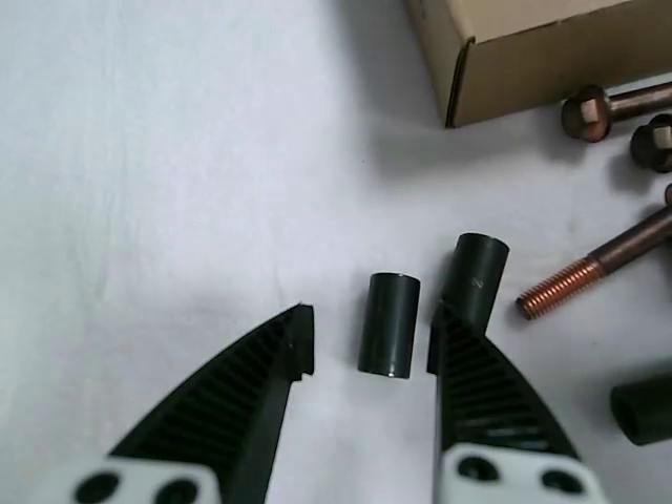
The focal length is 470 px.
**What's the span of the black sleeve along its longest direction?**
Approx. 33 millimeters

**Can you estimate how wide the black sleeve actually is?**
Approx. 17 millimeters

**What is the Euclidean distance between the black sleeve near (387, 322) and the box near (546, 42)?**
Approx. 100 millimeters

